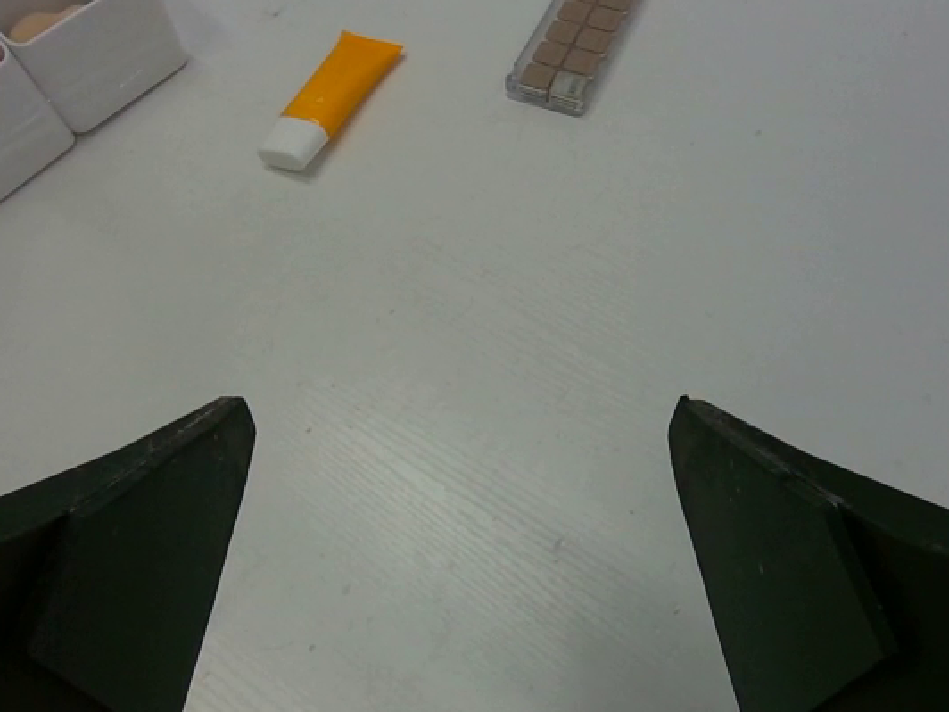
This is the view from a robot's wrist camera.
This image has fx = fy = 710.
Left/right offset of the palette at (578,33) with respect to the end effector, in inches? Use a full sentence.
The left/right gap between the gripper fingers and the palette at (578,33) measures 3.0 inches to the right.

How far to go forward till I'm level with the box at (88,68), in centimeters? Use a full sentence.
The box at (88,68) lies ahead of the gripper tips, along the gripper axis, by 30.4 centimeters.

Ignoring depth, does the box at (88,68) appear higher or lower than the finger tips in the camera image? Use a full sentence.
The box at (88,68) is higher in the camera image.

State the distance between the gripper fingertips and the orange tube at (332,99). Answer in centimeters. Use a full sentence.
The straight-line distance between the gripper tips and the orange tube at (332,99) is 31.9 centimeters.

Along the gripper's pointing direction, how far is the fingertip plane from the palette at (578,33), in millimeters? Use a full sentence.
The gripper's remaining advance to be level with the palette at (578,33) is 343 millimeters.

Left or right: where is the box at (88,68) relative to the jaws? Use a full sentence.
From the hand's current position, the box at (88,68) is to the left.

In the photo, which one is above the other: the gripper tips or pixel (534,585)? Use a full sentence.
In the photo, the gripper tips are above pixel (534,585).

